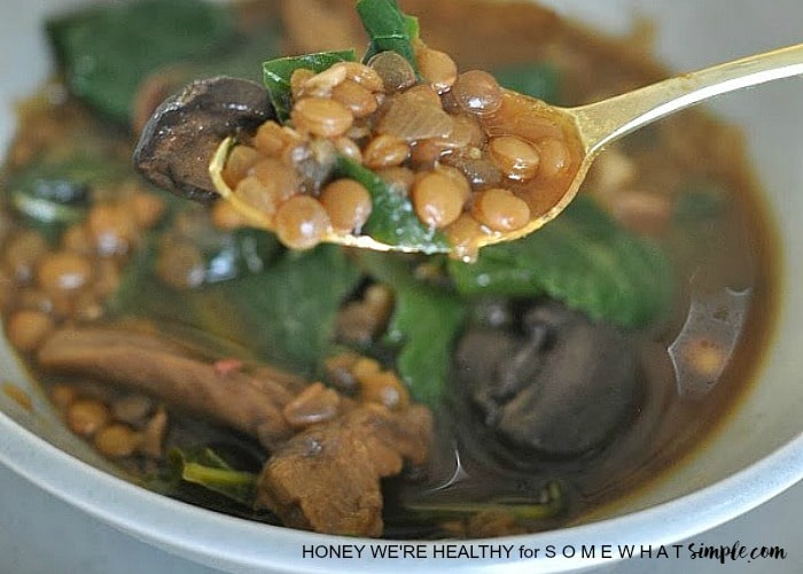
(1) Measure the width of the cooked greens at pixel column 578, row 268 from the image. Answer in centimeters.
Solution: 1.5 centimetres.
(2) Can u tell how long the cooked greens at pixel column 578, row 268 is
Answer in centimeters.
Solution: 3.0 centimetres.
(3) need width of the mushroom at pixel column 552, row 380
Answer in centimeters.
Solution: 2.4 centimetres.
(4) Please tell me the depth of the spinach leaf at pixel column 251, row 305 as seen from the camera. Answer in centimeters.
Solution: 20.7 centimetres.
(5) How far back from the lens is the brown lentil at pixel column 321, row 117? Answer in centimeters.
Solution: 16.2 centimetres.
